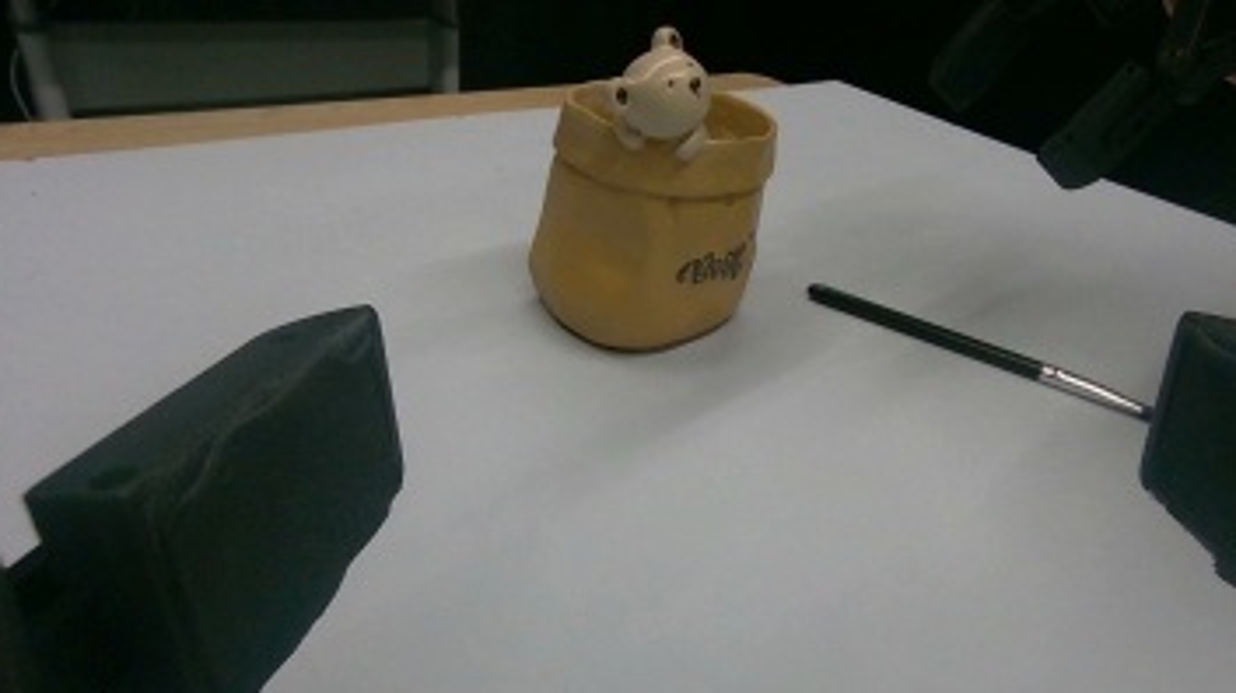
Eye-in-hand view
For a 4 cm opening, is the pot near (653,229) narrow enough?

No

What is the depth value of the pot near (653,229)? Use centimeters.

25

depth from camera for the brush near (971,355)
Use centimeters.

32

